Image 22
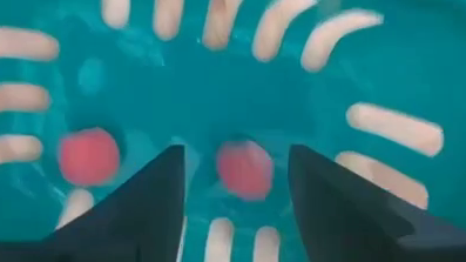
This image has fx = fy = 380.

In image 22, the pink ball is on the left.
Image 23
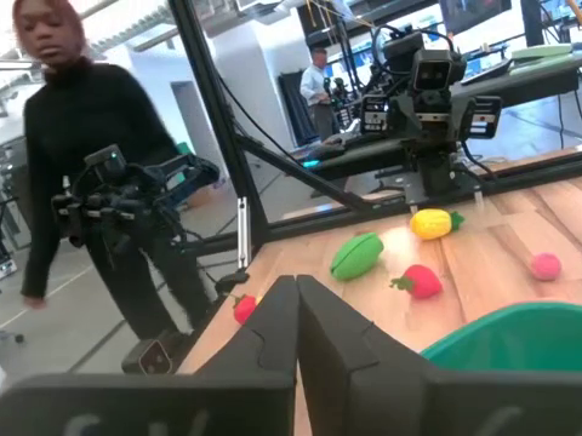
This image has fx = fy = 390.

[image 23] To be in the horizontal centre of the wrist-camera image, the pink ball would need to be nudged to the left.
